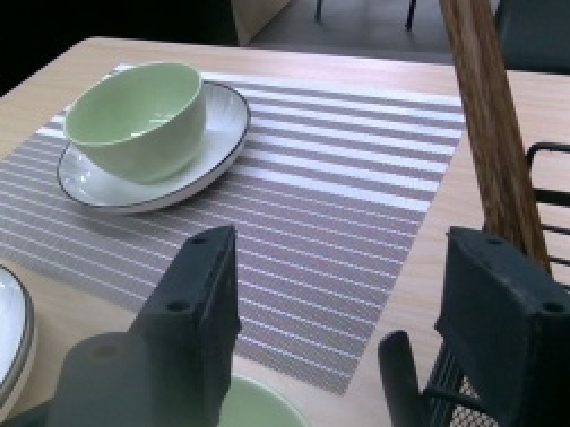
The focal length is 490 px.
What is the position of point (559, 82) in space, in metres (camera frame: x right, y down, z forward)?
(0.245, -0.117, 0.434)

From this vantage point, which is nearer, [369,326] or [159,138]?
[369,326]

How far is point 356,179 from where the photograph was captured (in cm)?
40.0

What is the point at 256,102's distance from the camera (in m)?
0.511

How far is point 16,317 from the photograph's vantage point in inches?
13.44

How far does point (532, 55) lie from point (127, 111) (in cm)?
73.0

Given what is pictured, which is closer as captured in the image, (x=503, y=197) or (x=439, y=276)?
(x=503, y=197)

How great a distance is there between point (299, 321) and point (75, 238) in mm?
221

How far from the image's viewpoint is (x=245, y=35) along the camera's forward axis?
6.762 feet

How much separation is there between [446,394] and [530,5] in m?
1.076

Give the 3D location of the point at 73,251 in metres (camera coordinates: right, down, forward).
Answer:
(-0.175, 0.032, 0.411)

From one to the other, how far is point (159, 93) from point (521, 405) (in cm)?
44.8

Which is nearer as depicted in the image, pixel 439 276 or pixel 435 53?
pixel 439 276

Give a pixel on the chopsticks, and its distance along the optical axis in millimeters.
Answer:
(485, 100), 167 millimeters

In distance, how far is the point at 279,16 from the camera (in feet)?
7.271

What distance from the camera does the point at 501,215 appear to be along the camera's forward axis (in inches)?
6.53

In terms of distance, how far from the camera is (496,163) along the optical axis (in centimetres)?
16.6

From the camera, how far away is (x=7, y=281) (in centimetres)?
35.0
